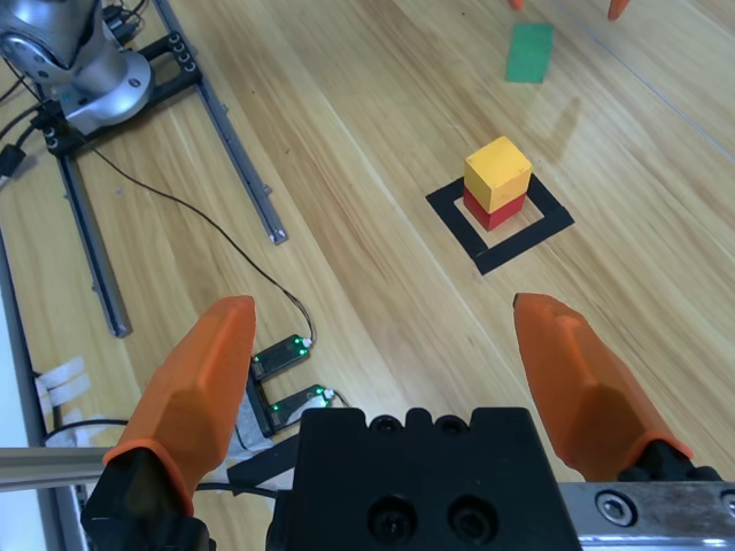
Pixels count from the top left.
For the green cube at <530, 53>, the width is 3.8 centimeters.
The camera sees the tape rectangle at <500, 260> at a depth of 42.3 centimeters.
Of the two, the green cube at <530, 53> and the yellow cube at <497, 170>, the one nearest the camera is the yellow cube.
